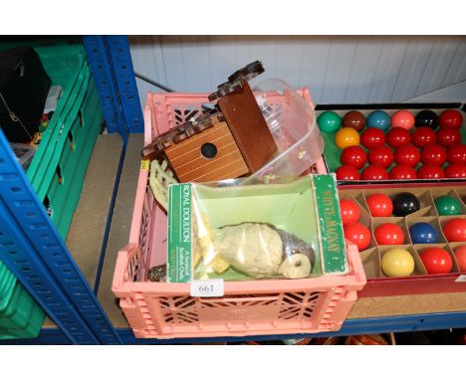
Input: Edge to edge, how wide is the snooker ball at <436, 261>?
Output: 2 inches.
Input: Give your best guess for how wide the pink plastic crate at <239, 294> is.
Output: 13 inches.
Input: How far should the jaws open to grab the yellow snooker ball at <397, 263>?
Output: 2 inches.
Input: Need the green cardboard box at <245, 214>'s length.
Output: 10 inches.
